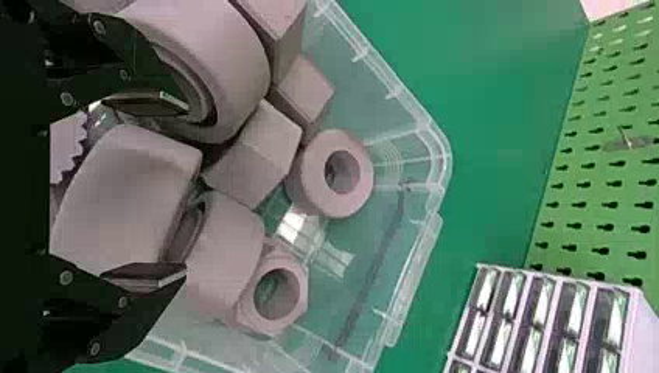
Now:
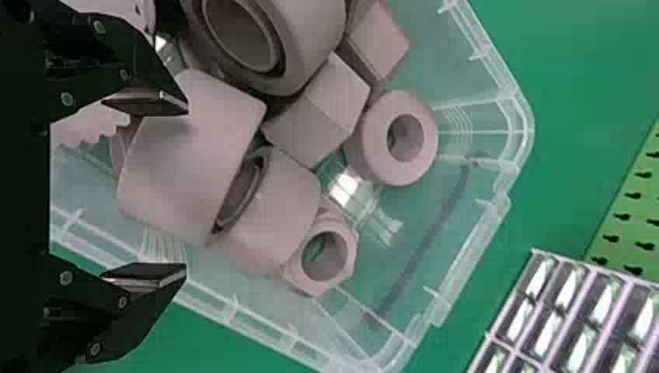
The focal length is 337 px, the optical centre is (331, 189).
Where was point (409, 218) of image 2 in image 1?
[357, 249]
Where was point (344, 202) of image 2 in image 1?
[292, 240]
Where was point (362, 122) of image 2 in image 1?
[299, 160]
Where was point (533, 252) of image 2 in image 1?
[478, 267]
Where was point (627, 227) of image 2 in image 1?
[552, 233]
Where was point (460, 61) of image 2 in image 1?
[380, 101]
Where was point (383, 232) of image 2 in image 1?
[333, 264]
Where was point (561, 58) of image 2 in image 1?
[472, 92]
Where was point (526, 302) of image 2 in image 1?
[478, 315]
